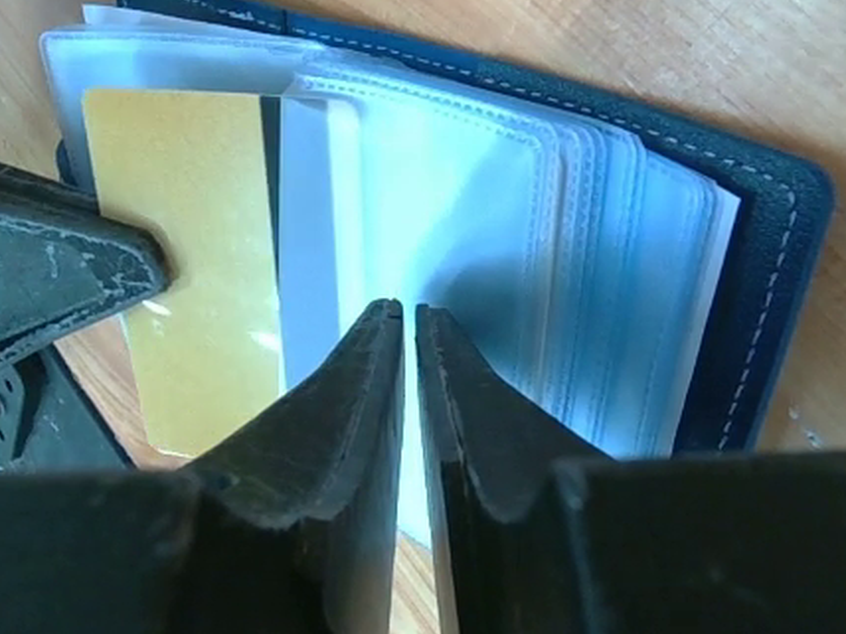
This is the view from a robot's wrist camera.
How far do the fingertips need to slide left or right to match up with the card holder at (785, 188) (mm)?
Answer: right by 53mm
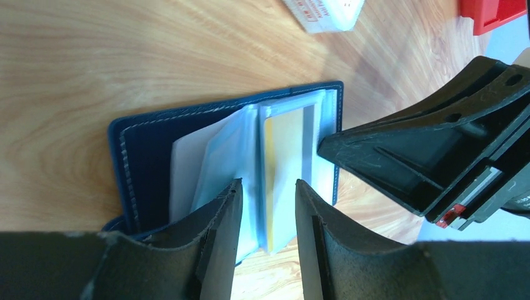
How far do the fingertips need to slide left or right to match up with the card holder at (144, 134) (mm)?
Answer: left by 48mm
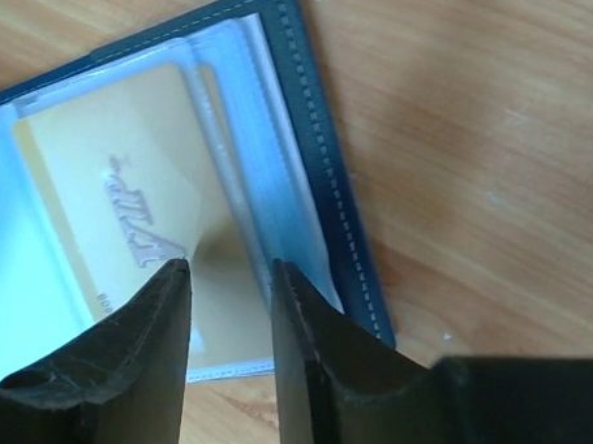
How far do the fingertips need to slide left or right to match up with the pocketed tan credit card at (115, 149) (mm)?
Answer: left by 25mm
